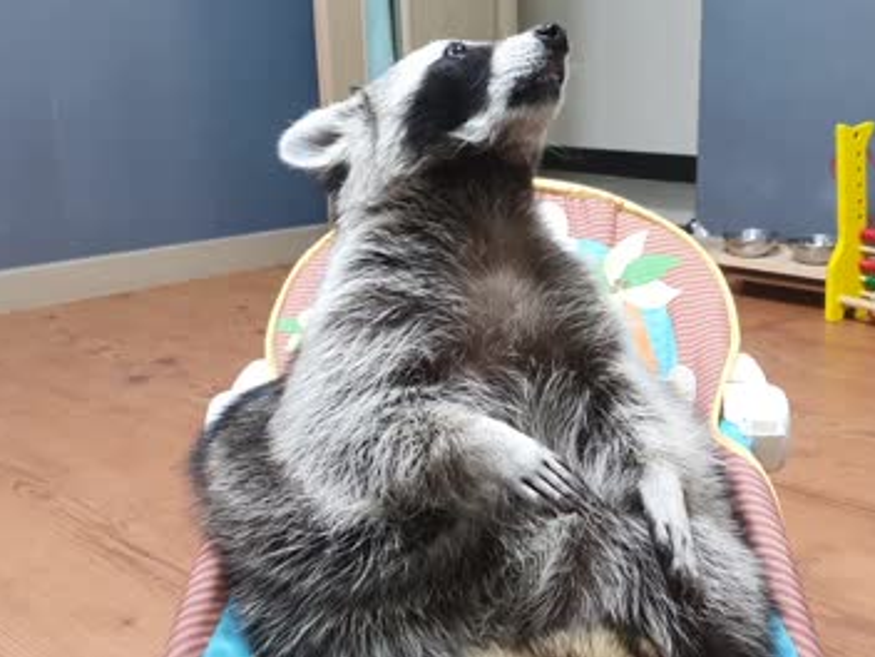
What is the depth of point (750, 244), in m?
3.223
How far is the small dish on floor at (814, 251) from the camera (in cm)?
310.7
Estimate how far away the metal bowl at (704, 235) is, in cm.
352.7
